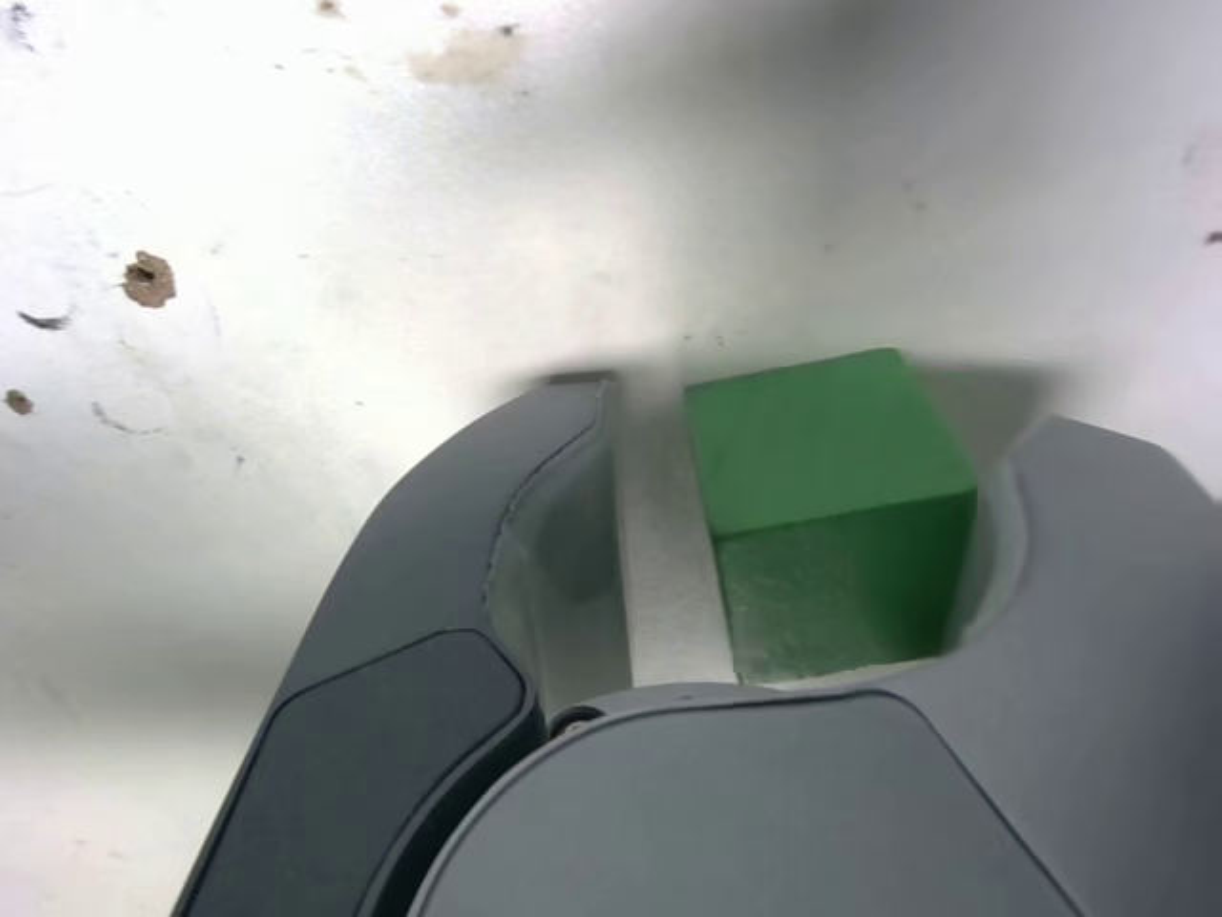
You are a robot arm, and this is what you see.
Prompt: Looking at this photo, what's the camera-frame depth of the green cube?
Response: Approximately 10.5 centimetres.

